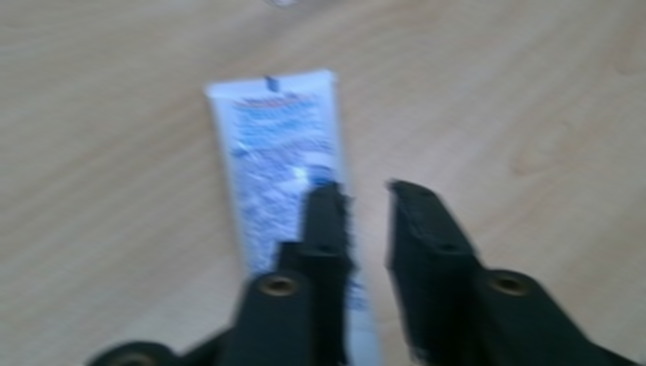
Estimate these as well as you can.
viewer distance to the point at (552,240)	187 millimetres.
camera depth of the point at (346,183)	187 millimetres.
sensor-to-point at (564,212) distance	193 millimetres.
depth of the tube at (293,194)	158 millimetres.
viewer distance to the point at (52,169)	191 millimetres.
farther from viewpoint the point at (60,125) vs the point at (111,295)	The point at (60,125).
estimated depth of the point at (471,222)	189 millimetres.
